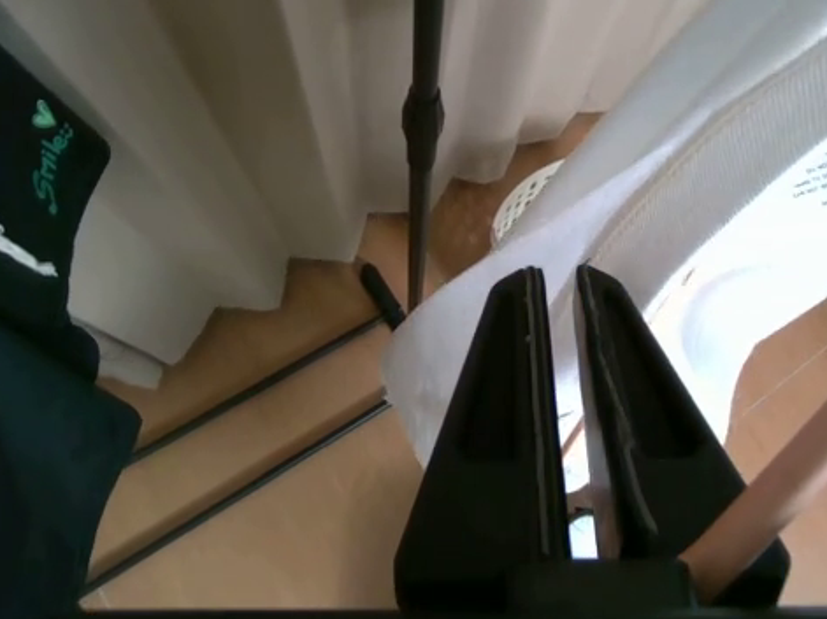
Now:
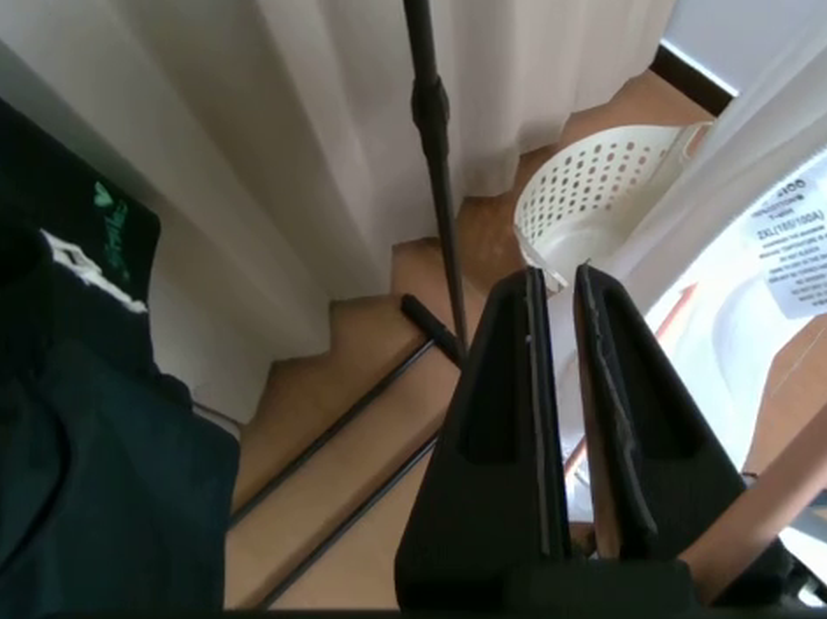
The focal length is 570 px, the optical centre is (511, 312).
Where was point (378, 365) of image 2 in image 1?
[325, 329]
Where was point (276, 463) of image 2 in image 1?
[198, 408]
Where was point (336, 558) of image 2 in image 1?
[240, 516]
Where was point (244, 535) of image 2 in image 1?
[147, 470]
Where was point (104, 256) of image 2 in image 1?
[17, 215]
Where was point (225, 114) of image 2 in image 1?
[206, 53]
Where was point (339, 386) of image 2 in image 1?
[281, 342]
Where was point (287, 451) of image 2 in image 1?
[212, 397]
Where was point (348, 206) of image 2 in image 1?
[325, 168]
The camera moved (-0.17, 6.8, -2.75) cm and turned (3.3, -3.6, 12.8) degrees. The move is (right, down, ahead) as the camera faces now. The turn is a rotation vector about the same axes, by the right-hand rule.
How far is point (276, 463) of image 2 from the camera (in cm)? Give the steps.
Match in image 1: (198, 408)
Lens distortion: small
Without the rotation = (198, 408) rotated by (-3.3, 3.6, -12.8) degrees = (270, 501)
Disparity in y = 501 - 463 = 38 px
Pixels from centre = 501 - 312 = 189 px
Depth = (focal length * move down - pixels from centre * move ahead) / disparity = (570 * 6.8 - 189 * (-2.75)) / 38 = (3876 - (-519.75)) / 38 = 4395.75 / 38 = 115.7 cm
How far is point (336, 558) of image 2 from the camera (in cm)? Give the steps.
Match in image 1: (240, 516)
Lens distortion: small
Without the rotation = (240, 516) rotated by (-3.3, 3.6, -12.8) degrees = (331, 600)
Disparity in y = 600 - 558 = 42 px
Pixels from centre = 600 - 312 = 288 px
Depth = (focal length * move down - pixels from centre * move ahead) / disparity = (570 * 6.8 - 288 * (-2.75)) / 42 = (3876 - (-792)) / 42 = 4668 / 42 = 111.1 cm
